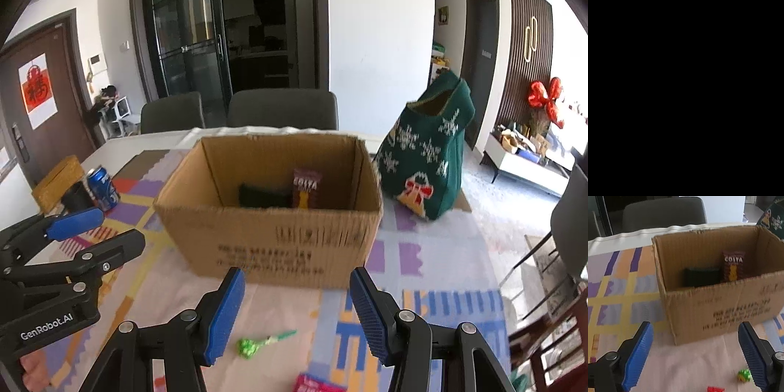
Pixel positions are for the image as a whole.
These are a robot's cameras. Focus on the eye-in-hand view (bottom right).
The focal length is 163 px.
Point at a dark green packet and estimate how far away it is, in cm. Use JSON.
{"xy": [701, 277], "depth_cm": 35.8}
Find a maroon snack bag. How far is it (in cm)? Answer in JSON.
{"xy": [733, 267], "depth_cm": 34.0}
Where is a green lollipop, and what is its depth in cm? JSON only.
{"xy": [744, 375], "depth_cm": 22.4}
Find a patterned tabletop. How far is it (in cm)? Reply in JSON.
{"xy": [612, 303], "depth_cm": 36.2}
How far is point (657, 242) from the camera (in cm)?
28.4
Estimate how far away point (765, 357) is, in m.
0.07
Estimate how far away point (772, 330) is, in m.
0.30
